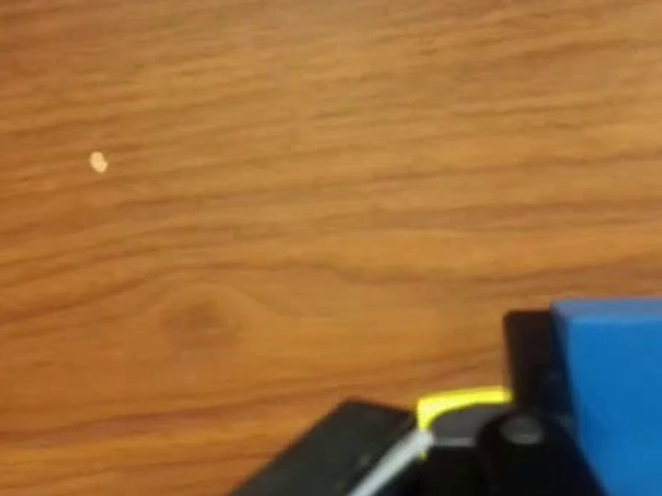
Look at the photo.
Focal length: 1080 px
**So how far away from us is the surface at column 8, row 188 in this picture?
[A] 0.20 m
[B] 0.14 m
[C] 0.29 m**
C

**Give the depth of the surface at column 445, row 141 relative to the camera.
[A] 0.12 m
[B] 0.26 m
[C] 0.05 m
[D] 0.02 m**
B

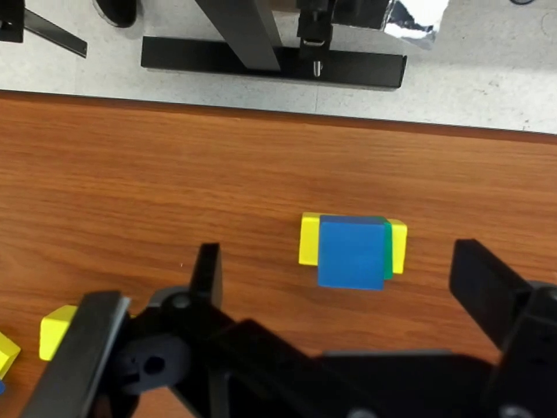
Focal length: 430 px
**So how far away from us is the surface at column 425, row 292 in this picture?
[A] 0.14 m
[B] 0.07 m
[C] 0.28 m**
C

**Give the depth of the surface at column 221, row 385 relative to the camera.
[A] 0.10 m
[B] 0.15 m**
A

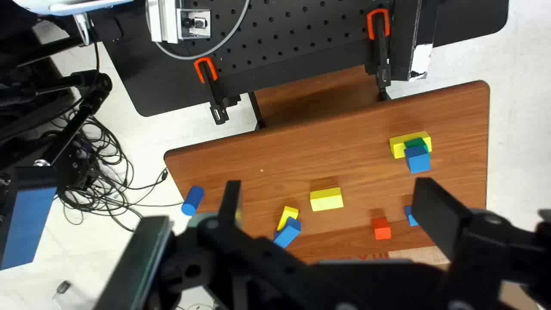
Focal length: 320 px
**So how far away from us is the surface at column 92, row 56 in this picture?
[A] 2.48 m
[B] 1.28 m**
B

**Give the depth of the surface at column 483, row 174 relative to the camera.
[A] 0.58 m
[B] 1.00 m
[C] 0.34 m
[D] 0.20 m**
A

